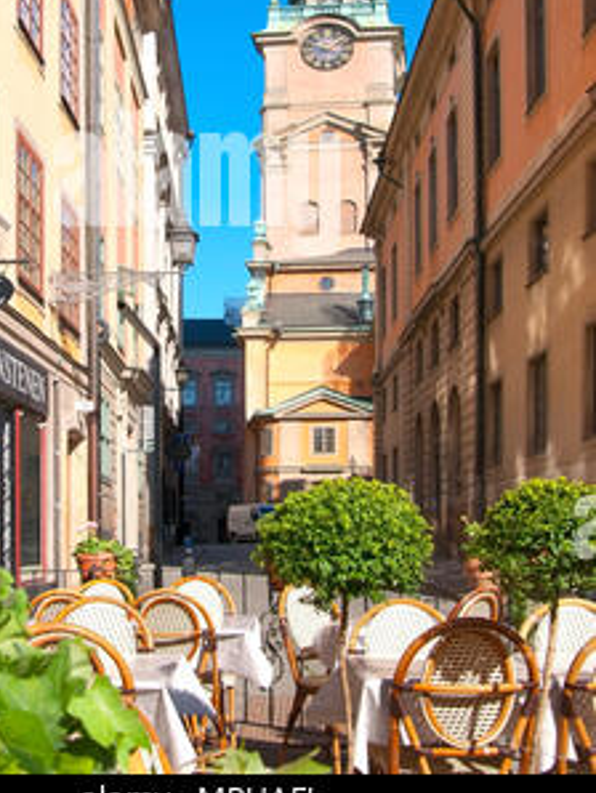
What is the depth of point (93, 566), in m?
14.500
